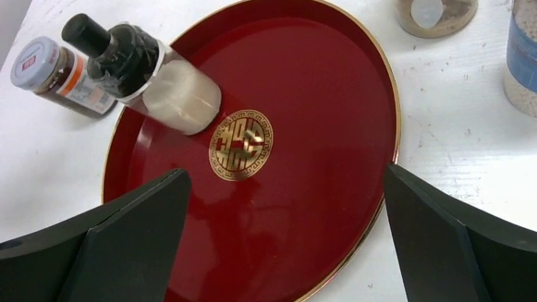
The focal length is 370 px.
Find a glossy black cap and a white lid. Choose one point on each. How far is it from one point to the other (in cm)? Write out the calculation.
Glossy black cap: at (83, 32), depth: about 25.7 cm
White lid: at (35, 62), depth: about 37.8 cm
Difference in the image plane: about 12.3 cm
Depth difference = 37.8 - 25.7 = 12.1 cm
Distance = sqrt(difference in the image plane^2 + depth difference^2) = sqrt(12.3^2 + 12.1^2) = 17.3 cm
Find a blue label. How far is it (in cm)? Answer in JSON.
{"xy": [529, 57], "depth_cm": 19.4}
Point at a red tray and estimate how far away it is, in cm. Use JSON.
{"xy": [286, 168], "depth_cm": 30.9}
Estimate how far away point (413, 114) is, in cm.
28.4
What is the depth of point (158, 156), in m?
0.380
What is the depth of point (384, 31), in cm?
32.4
